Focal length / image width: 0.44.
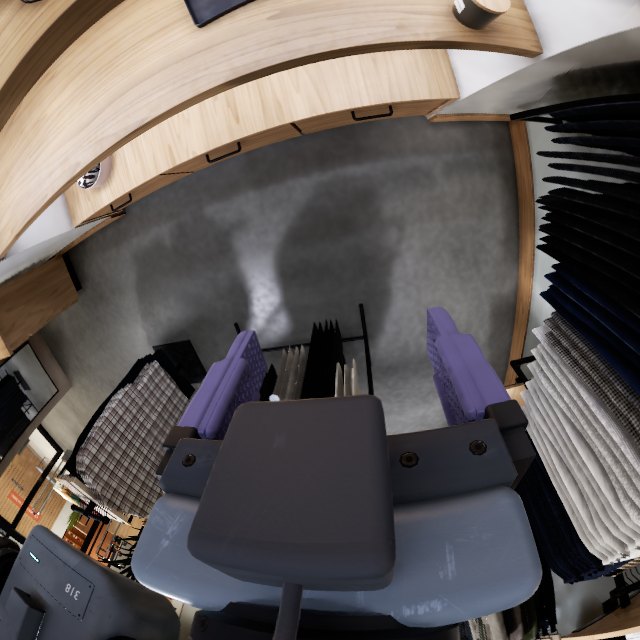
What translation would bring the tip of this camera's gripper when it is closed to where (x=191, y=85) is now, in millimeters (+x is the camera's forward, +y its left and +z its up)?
(206, 252, 449)

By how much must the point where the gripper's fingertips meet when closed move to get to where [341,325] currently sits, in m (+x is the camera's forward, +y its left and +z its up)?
(1.519, -0.115, -0.021)

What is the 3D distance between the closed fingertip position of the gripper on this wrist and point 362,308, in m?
1.45

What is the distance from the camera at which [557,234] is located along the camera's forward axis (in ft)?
1.39

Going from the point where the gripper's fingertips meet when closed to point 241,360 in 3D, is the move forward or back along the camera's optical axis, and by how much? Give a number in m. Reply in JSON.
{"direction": "back", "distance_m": 0.024}

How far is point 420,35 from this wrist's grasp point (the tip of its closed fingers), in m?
0.55

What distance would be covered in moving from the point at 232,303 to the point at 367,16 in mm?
1568

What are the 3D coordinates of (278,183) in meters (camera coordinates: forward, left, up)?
(1.308, 0.209, 0.687)

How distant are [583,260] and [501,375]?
1736mm

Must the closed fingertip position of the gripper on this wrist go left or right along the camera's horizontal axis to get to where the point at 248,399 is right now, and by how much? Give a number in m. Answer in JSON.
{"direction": "left", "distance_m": 0.048}

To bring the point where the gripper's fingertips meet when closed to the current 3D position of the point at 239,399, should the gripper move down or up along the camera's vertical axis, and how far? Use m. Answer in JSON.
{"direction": "down", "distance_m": 0.026}

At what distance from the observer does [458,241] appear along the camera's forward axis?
1.37 m

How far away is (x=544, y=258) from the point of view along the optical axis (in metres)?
1.12

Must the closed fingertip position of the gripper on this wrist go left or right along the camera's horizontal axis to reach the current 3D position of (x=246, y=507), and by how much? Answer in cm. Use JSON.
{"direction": "left", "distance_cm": 2.3}

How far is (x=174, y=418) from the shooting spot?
145.6cm

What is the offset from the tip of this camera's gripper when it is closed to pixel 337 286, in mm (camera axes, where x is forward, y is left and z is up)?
(1401, -84, 196)

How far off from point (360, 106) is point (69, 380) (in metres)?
3.68

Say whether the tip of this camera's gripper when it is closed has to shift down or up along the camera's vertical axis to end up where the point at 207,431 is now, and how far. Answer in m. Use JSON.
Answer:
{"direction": "down", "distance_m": 0.030}

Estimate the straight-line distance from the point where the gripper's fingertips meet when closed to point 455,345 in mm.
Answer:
65

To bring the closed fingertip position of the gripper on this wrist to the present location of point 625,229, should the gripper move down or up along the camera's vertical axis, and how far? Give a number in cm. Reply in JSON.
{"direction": "up", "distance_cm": 14.8}
